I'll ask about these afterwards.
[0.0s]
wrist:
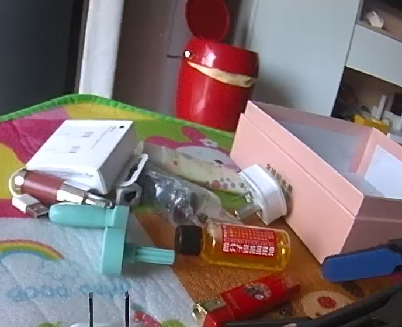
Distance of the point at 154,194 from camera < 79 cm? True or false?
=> True
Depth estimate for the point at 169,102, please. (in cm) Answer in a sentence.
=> From where the picture was taken, the point at 169,102 is about 159 cm away.
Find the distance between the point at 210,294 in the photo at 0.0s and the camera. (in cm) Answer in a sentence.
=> The estimated depth of the point at 210,294 in the photo at 0.0s from the camera is 27 cm.
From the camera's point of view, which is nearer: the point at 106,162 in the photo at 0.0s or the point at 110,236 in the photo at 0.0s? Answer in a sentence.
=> The nearer to the camera, of the point at 106,162 in the photo at 0.0s and the point at 110,236 in the photo at 0.0s, is the point at 110,236 in the photo at 0.0s.
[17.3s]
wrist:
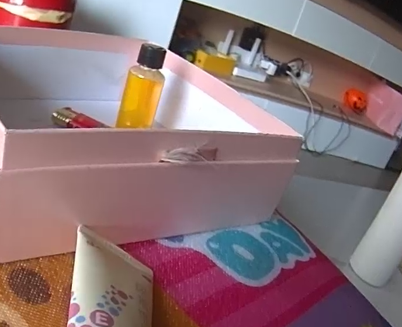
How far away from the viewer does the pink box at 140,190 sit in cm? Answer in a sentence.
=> By my estimate, the pink box at 140,190 is 22 cm from the camera.
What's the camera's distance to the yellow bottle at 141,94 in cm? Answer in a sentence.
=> Relative to the camera, the yellow bottle at 141,94 sits at a depth of 33 cm.
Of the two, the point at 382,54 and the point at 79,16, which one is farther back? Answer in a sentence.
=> Of the point at 382,54 and the point at 79,16, the one sitting further away is the point at 382,54.
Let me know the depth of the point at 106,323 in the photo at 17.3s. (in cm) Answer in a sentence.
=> The point at 106,323 in the photo at 17.3s lies at roughly 14 cm from the camera.
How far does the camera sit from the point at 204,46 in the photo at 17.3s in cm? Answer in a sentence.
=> Along the camera's viewing axis, the point at 204,46 in the photo at 17.3s is 213 cm out.
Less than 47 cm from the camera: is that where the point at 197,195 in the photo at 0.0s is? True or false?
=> True
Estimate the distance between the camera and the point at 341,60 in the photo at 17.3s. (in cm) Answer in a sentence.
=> The depth of the point at 341,60 in the photo at 17.3s is 252 cm.
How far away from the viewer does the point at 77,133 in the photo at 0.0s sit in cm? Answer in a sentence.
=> Looking through the camera, the point at 77,133 in the photo at 0.0s is about 35 cm away.
